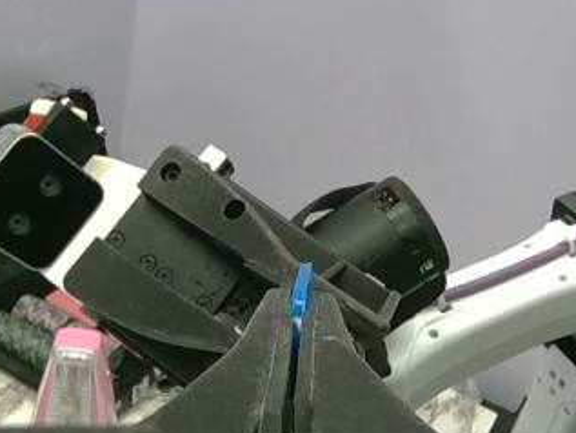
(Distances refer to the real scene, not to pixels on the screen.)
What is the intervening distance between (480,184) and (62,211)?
69.8cm

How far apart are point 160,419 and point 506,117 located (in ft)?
2.699

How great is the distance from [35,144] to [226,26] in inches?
30.66

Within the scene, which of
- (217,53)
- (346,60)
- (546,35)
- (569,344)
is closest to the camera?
(569,344)

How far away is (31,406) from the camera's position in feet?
2.639

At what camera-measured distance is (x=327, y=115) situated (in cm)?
97.5

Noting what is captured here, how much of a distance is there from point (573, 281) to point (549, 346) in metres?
0.113

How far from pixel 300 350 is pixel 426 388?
309 millimetres

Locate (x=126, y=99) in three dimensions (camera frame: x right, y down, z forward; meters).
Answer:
(-0.257, -0.187, 1.157)

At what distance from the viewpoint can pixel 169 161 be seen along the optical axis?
261mm

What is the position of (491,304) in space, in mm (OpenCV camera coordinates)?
(119, 51, 408)

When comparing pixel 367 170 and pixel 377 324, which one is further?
pixel 367 170

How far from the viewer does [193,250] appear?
10.38 inches

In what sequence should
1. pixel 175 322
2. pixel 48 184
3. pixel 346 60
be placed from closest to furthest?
pixel 175 322
pixel 48 184
pixel 346 60

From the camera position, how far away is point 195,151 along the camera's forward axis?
1123 mm

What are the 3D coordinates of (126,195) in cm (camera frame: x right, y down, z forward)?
(-6.2, -0.8, 28.1)

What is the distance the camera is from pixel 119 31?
1078 mm

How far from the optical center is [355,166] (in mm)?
981

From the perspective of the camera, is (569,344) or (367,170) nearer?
(569,344)

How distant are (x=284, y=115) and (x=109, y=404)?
0.495 meters

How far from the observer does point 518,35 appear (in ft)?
2.634

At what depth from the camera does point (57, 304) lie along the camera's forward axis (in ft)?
2.912

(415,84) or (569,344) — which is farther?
(415,84)
